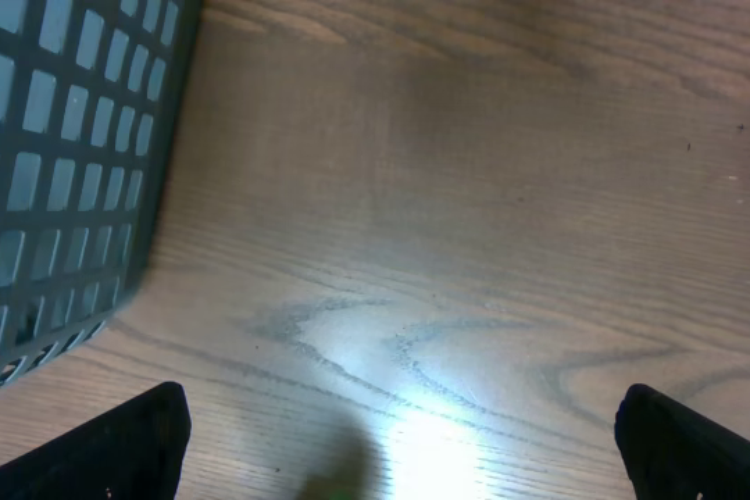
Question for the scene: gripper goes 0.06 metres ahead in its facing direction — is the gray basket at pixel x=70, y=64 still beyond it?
yes
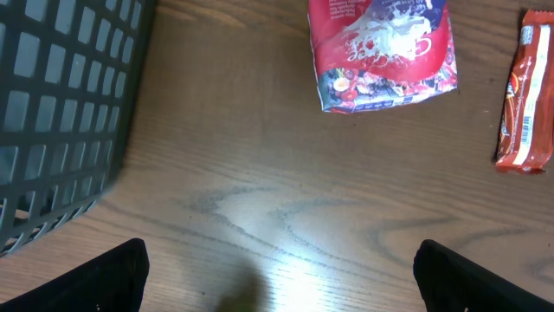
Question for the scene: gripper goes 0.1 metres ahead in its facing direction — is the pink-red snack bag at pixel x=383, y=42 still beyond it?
yes
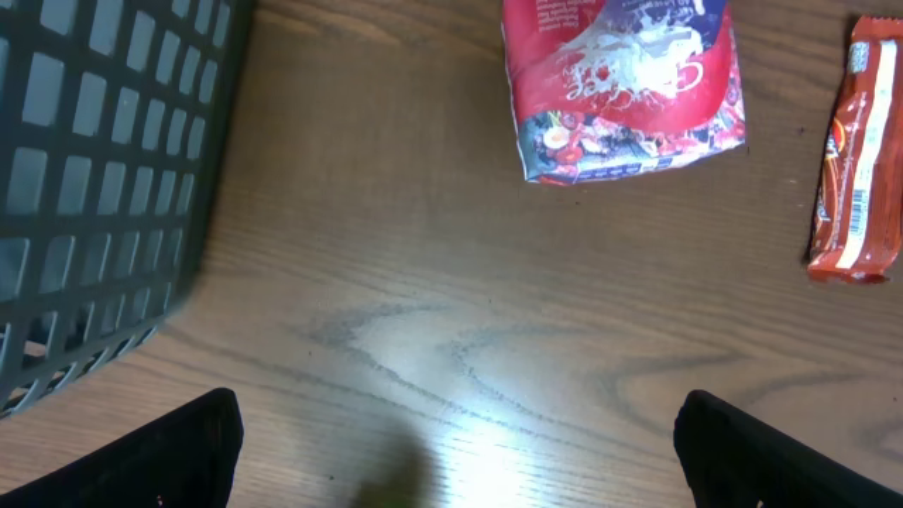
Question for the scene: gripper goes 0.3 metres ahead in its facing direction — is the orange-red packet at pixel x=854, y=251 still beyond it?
no
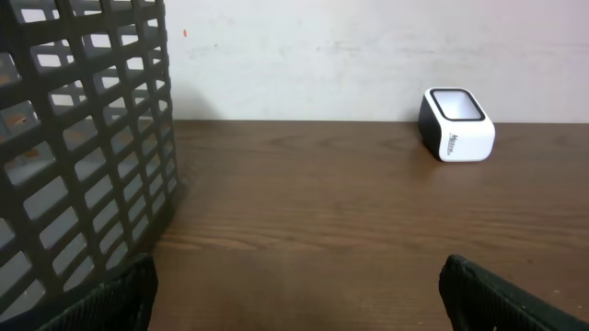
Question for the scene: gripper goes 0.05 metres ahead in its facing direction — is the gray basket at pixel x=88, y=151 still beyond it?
yes
